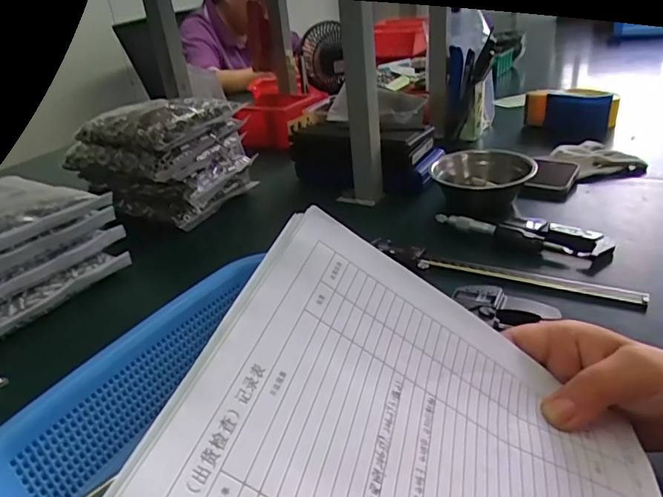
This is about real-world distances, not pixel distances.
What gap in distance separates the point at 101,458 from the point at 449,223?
0.41 metres

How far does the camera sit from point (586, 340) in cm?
27.6

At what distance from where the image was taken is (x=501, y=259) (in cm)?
52.0

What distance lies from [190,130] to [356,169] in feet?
0.70

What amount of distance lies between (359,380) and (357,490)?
0.154ft

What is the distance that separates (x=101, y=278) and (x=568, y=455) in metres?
0.49

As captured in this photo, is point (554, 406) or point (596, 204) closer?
point (554, 406)

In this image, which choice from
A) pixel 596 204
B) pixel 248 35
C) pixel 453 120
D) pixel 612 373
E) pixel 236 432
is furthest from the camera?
pixel 248 35

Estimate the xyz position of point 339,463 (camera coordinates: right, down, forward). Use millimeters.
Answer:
(3, 78, 184)

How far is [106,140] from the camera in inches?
25.96

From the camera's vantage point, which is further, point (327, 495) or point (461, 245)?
point (461, 245)

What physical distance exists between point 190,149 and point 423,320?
0.47 meters

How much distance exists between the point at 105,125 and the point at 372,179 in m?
0.35

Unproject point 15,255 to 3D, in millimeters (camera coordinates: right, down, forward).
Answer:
(-303, 7, 489)

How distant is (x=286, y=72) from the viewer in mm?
905

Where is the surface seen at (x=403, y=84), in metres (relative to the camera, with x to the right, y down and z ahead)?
(0.158, -0.360, 1.121)

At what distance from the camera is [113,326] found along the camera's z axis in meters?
0.58

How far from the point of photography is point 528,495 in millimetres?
215

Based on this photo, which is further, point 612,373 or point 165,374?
point 165,374

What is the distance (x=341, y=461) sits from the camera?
185mm

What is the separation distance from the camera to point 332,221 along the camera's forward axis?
0.27 metres

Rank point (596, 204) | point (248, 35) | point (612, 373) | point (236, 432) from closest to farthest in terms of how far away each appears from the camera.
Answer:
1. point (236, 432)
2. point (612, 373)
3. point (596, 204)
4. point (248, 35)

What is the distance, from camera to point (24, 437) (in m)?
0.31
